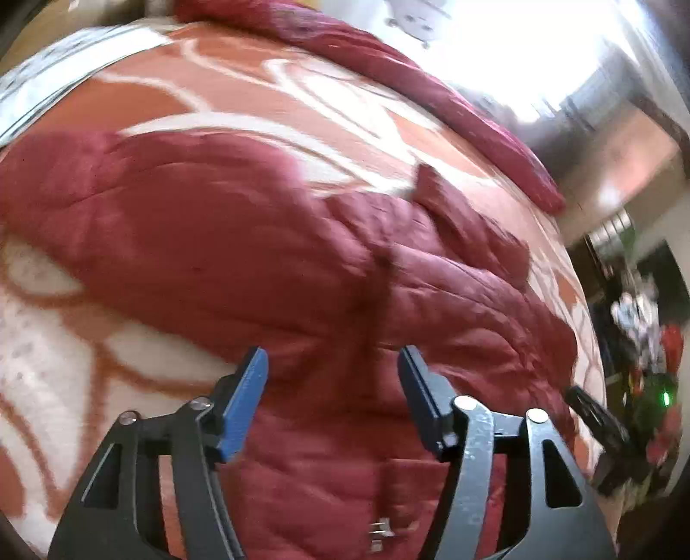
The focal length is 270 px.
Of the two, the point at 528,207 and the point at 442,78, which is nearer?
the point at 528,207

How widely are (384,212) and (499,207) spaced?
1.507ft

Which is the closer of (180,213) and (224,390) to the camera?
(224,390)

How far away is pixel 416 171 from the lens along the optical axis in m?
0.340

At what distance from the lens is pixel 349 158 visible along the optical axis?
328 mm

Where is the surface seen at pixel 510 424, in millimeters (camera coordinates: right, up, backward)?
(58, -46, -62)

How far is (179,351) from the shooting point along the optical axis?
145mm

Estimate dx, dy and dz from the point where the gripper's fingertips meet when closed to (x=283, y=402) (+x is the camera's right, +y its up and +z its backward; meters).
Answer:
(-0.028, -0.035, -0.010)

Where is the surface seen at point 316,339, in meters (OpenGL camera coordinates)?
(-0.009, -0.033, -0.153)

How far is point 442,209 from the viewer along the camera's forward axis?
11.60 inches

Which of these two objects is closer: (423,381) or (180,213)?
(423,381)

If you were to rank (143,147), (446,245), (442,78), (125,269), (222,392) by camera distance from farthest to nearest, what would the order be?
1. (442,78)
2. (446,245)
3. (143,147)
4. (125,269)
5. (222,392)

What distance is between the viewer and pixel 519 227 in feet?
1.797

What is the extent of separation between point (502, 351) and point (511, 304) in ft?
0.192

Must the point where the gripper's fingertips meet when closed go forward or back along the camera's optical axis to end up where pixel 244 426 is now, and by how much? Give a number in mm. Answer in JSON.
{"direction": "back", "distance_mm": 52}

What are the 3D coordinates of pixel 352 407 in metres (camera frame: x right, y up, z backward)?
(0.012, -0.074, -0.144)

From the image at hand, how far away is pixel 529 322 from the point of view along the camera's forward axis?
0.244 m

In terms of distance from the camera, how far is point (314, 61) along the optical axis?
51.5cm

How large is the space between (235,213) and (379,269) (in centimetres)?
9.4

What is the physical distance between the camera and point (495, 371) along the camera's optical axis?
6.97 inches

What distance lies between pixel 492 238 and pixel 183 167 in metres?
0.380

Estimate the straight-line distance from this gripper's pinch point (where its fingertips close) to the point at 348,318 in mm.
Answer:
36

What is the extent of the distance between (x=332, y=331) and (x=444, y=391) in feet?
0.285

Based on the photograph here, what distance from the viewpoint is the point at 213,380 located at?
147mm

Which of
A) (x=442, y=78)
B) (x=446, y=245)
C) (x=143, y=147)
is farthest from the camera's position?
(x=442, y=78)

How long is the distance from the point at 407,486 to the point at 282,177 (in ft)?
0.683

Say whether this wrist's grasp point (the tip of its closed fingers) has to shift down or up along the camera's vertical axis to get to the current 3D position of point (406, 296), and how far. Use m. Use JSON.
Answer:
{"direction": "up", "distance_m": 0.026}
